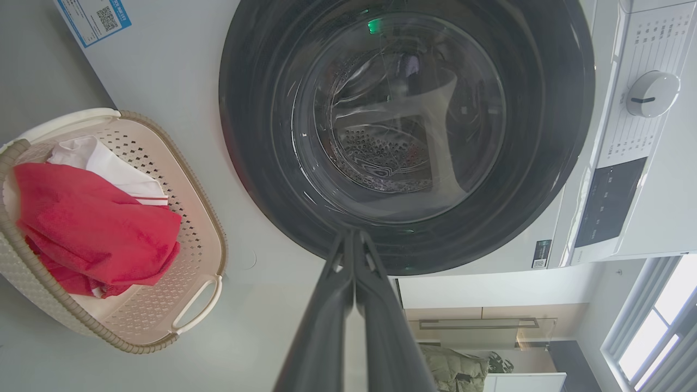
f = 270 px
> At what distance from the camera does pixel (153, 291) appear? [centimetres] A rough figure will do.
37 cm
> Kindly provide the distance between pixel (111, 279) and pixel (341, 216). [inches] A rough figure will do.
12 in
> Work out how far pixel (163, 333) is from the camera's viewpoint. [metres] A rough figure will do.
0.31 m
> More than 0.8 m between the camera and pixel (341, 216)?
no
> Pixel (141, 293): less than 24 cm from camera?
no
